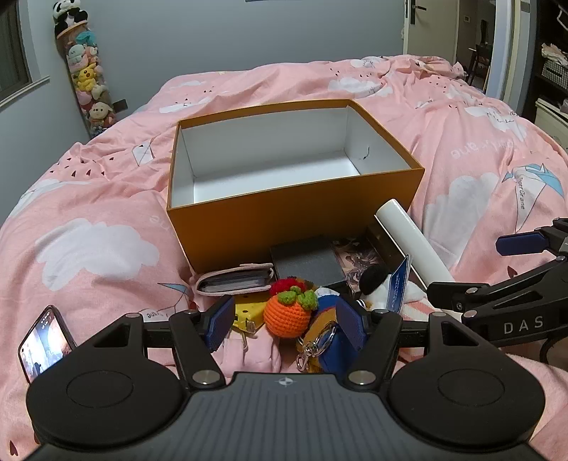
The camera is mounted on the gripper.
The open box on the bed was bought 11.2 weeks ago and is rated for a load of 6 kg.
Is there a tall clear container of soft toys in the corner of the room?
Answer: Yes, there is
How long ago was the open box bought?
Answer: 11.2 weeks ago
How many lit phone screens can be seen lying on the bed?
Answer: One
Distance of the pink bedspread at <88, 220> from the lens? Answer in a sentence.
Answer: Looking through the camera, the pink bedspread at <88, 220> is about 0.262 meters away.
Let me know the depth of point <390, 261>. Answer in a sentence.
Answer: The range from the camera to point <390, 261> is 0.298 meters.
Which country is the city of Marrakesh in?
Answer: Marrakesh is in Morocco.
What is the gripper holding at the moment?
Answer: Nothing
What's the straight distance from the dark grey case at <305, 260> over to the spot at <234, 279>? Answer in a sentence.
Answer: A string stretched from the dark grey case at <305, 260> to the spot at <234, 279> would measure 0.094 meters.
